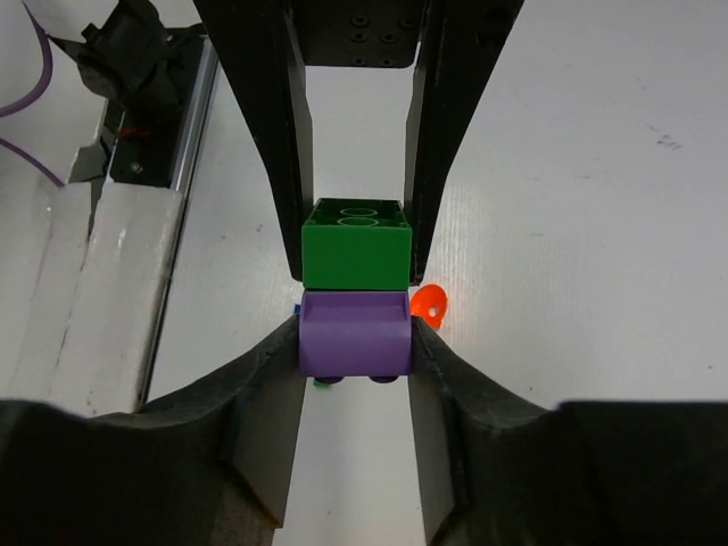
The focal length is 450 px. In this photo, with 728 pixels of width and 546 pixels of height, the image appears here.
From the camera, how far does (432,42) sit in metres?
0.105

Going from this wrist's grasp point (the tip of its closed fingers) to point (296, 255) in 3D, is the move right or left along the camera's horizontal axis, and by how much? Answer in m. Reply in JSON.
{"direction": "left", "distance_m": 0.018}

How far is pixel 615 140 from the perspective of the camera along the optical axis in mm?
494

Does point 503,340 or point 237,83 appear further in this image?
point 503,340

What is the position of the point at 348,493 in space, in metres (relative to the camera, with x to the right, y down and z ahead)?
(-0.023, 0.208, 0.416)

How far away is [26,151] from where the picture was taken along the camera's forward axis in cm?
53.4

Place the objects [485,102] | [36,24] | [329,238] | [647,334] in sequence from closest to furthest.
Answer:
[329,238] → [36,24] → [647,334] → [485,102]

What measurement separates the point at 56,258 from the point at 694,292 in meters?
0.683

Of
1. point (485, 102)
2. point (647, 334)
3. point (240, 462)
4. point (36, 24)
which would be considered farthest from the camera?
point (485, 102)

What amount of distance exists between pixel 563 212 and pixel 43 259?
22.71 inches

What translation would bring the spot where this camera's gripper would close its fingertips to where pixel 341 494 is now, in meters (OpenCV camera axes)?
(-0.024, 0.191, 0.267)

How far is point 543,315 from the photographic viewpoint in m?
0.450

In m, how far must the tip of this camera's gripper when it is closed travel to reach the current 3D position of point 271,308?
0.330

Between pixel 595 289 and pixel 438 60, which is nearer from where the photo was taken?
pixel 438 60

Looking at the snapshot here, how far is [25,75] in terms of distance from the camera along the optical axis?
55.4cm

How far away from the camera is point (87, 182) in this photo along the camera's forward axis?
0.502 metres

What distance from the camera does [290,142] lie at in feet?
0.391

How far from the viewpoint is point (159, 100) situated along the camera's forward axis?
0.486 metres

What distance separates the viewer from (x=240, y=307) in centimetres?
46.5

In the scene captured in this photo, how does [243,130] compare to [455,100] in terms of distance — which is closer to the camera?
[455,100]

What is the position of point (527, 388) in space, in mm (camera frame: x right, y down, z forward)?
(148, 112, 425)

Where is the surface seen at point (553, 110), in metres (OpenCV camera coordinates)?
(0.206, -0.183, 0.506)

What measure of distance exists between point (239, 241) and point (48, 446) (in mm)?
464

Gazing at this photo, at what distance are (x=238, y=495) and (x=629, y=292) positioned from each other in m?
0.473

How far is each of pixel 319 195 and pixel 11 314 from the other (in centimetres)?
36.2

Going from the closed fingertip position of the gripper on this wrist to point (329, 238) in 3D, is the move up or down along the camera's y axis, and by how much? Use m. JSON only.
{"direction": "up", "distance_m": 0.028}
